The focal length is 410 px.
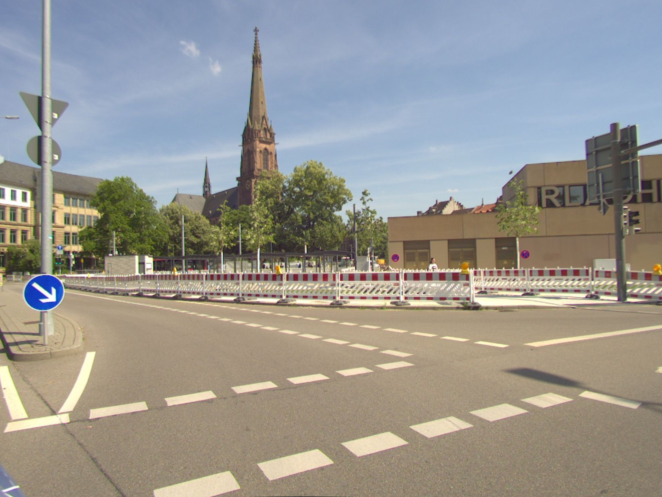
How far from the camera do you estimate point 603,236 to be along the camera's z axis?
26909mm

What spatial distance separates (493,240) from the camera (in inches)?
1114

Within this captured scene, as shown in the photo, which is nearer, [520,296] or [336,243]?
[520,296]

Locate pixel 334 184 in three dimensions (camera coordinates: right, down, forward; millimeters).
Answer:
(648, -10917, 73251)

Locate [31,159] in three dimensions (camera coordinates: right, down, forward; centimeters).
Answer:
(-571, -166, 752)

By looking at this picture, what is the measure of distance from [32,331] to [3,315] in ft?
14.9

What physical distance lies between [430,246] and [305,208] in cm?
4736

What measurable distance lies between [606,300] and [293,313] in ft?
37.2

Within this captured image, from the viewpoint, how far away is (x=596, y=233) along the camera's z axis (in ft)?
88.7

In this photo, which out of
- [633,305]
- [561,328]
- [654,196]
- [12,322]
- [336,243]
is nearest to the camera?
[561,328]

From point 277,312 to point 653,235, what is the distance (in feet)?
84.4

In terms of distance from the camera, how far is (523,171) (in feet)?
95.6

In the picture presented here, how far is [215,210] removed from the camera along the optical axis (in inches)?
1082

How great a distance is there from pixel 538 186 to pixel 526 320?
21224 millimetres

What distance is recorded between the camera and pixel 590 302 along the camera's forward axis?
1398 centimetres

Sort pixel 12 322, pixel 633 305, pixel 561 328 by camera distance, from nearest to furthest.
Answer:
pixel 561 328, pixel 12 322, pixel 633 305

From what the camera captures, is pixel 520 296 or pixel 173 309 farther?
pixel 520 296

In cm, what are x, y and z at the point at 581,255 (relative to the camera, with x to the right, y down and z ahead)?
(1575, 41, 2718)

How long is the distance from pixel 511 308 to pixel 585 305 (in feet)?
7.96

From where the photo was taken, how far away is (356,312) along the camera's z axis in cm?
1214

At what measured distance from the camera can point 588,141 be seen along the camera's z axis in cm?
1658

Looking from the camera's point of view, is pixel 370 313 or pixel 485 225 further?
pixel 485 225

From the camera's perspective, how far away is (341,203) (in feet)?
252
